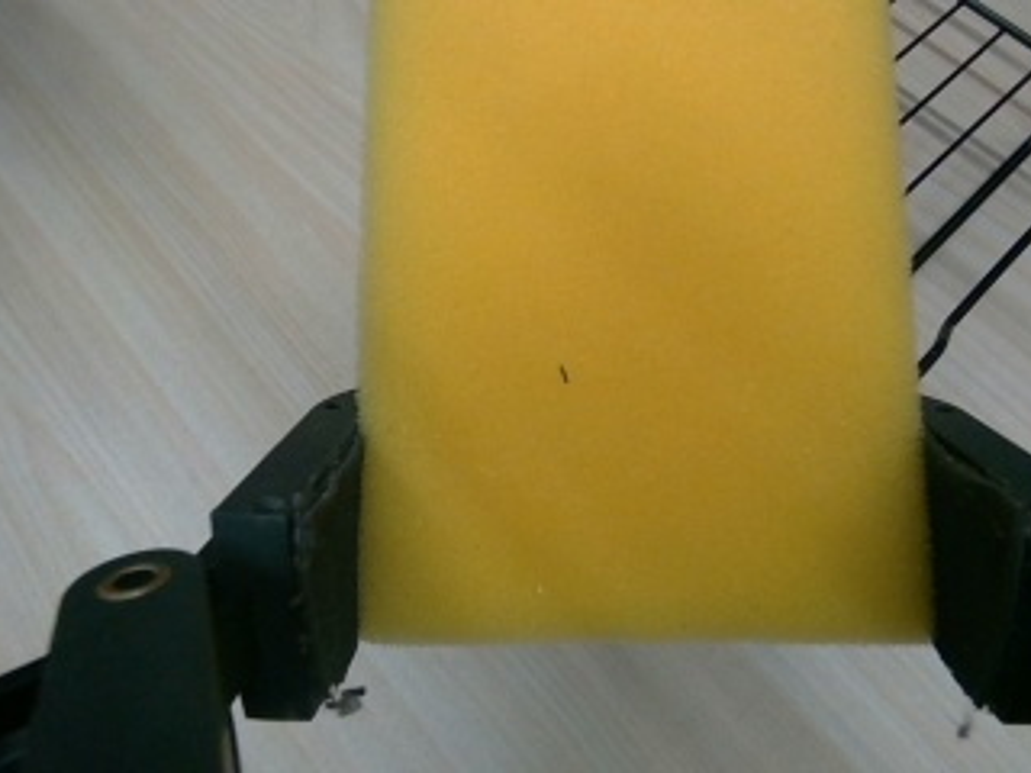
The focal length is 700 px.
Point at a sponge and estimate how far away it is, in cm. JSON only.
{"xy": [639, 391], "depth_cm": 8.4}
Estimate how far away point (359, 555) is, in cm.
8.3
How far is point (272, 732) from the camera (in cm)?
19.6
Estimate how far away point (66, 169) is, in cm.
27.0
